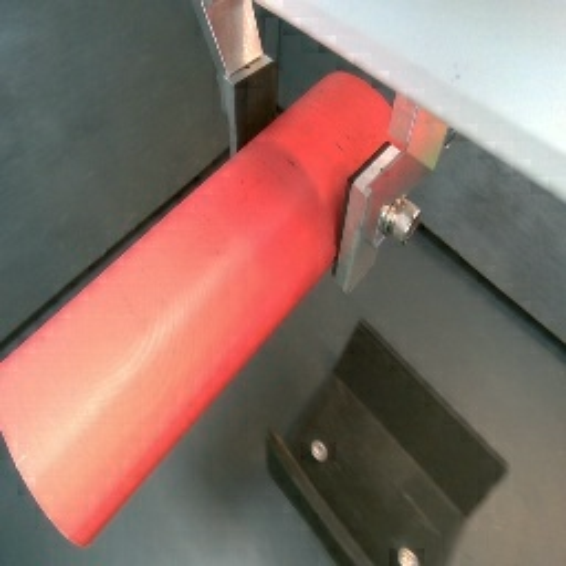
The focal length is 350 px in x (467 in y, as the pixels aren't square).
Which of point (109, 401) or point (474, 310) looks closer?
point (109, 401)

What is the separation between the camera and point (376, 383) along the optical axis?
0.851ft

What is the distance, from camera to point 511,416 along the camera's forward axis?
0.888ft

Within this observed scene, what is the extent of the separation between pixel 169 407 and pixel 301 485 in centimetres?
11.2

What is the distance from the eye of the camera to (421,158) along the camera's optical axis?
107mm

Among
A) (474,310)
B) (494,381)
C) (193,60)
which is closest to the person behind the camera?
(494,381)

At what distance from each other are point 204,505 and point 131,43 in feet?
1.001

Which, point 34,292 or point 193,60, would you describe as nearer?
point 34,292

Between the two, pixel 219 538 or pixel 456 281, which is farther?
pixel 456 281

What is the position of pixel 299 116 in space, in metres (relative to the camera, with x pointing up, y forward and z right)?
(0.052, 0.141, 0.009)

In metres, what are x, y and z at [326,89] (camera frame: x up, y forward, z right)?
(0.063, 0.148, 0.021)

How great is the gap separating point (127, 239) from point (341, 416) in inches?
9.16

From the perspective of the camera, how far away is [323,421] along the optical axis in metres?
0.261

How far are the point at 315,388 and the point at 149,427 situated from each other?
0.623 feet

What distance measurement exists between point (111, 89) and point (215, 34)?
232 millimetres

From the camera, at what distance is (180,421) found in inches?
4.42

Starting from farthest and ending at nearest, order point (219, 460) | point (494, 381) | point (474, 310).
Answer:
point (474, 310) > point (494, 381) > point (219, 460)

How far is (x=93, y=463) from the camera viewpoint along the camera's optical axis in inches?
3.84

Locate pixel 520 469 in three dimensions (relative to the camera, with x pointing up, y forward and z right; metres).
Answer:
(-0.103, 0.255, 0.181)

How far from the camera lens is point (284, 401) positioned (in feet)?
0.899

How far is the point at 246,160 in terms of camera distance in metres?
0.132

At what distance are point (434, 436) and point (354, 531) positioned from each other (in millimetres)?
74

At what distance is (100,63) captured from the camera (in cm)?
30.4
